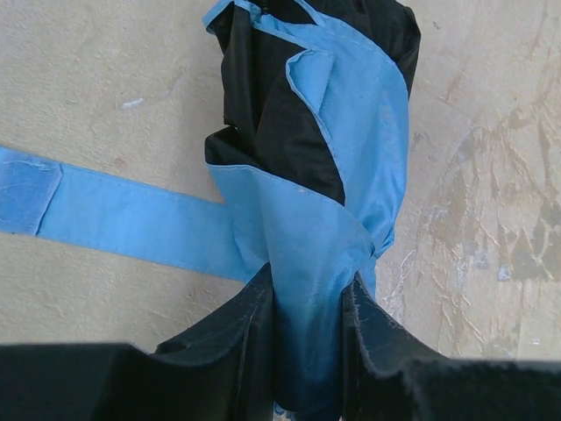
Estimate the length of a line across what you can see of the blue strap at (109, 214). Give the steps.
Actual size ≈ 3.0 cm
Opposite edges: (101, 250), (119, 178)
Apparent size = √((119 − 101)² + (250 − 178)²) = 74 px
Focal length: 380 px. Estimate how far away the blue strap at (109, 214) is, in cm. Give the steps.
Depth = focal length × actual size ÷ apparent size = 380 × 3.0 ÷ 74 = 15.4 cm
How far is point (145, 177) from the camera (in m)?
0.16
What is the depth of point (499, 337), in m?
0.20
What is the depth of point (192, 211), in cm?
16.1
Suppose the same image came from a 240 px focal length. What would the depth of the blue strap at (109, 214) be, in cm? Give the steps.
Depth = focal length × actual size ÷ apparent size = 240 × 3.0 ÷ 74 = 9.7 cm
